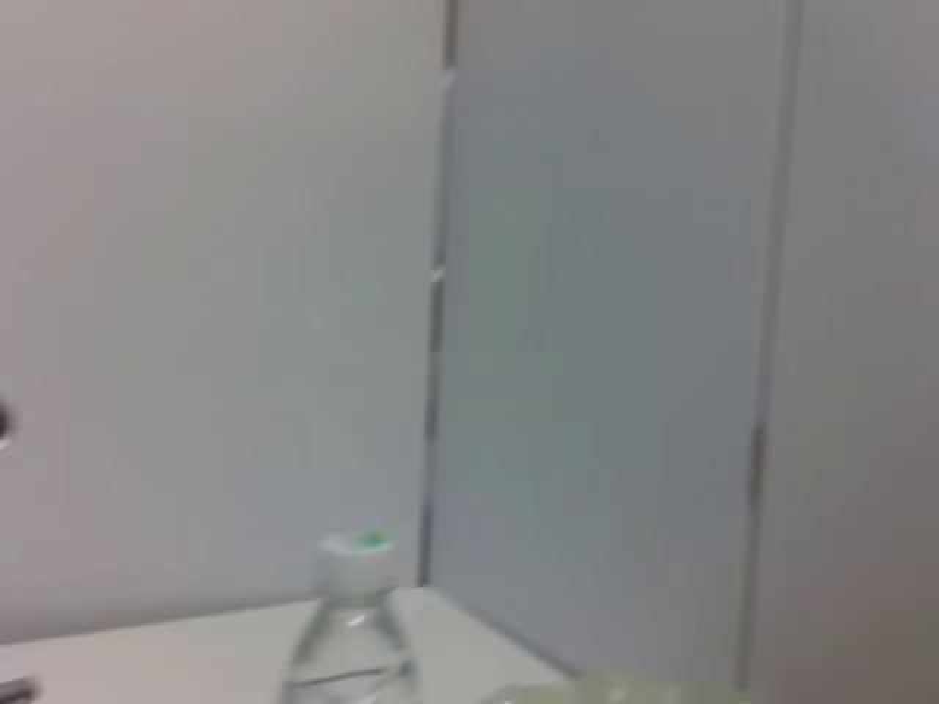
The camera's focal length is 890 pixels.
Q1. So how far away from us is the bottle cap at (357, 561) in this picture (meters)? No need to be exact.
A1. ~0.36 meters

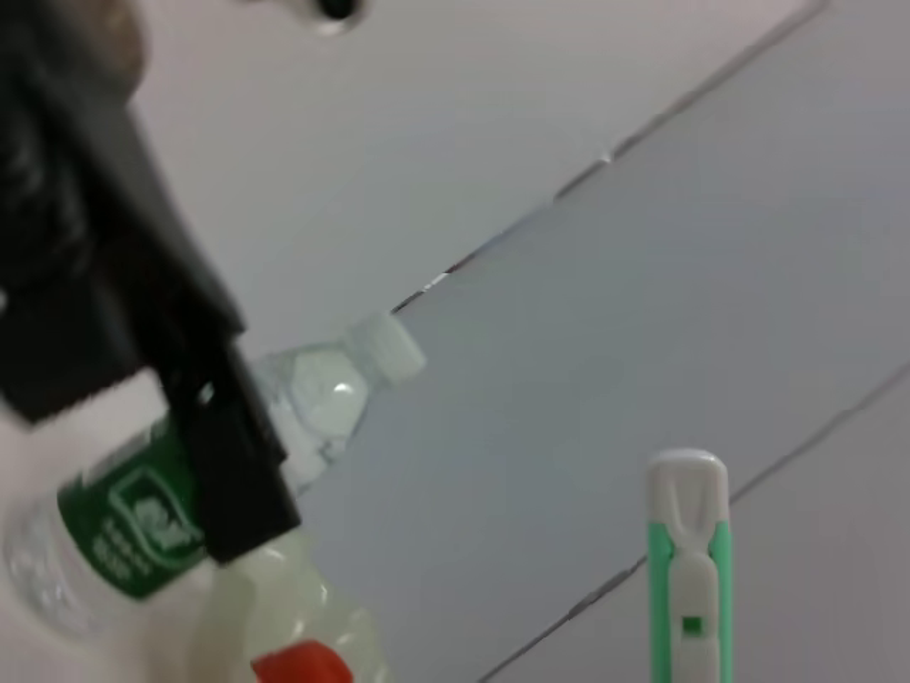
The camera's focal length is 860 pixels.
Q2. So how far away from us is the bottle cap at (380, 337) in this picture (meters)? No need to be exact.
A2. ~0.35 meters

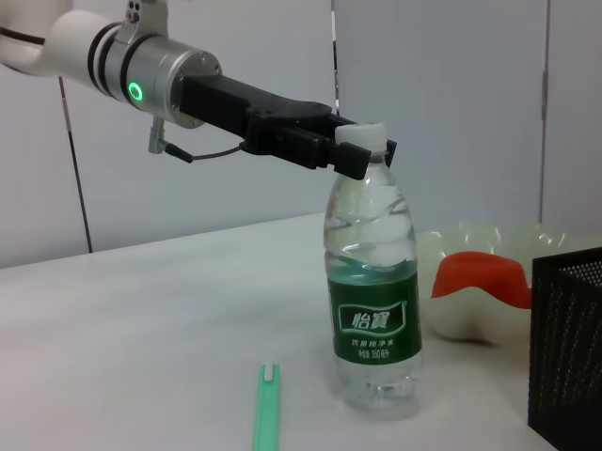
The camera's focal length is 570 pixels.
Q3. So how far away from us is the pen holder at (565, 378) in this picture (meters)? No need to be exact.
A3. ~0.32 meters

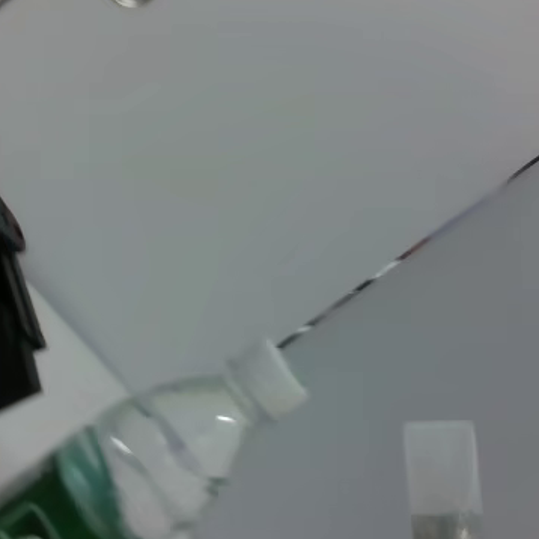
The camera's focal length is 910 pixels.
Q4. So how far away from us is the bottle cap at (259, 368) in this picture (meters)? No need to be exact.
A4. ~0.37 meters

